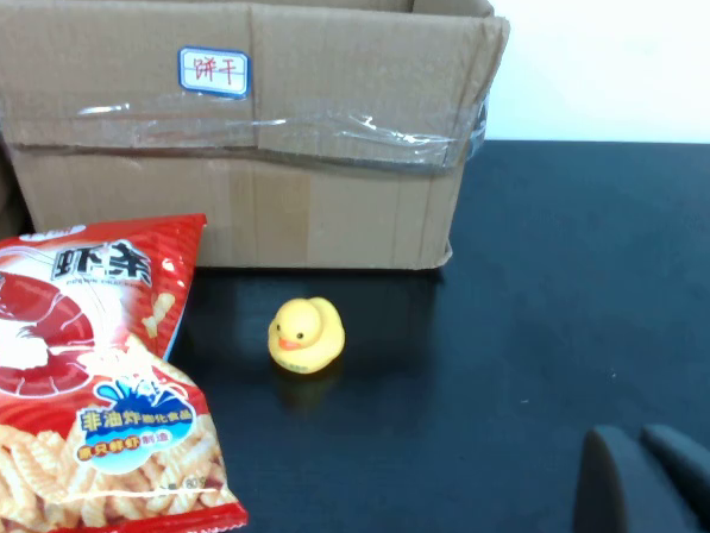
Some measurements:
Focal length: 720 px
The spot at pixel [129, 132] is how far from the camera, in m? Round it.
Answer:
about 0.43 meters
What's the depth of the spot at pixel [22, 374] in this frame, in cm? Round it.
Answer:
about 34 centimeters
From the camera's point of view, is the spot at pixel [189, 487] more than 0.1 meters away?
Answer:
yes
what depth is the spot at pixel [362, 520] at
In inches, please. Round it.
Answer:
about 14 inches
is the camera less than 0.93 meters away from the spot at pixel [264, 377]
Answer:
yes
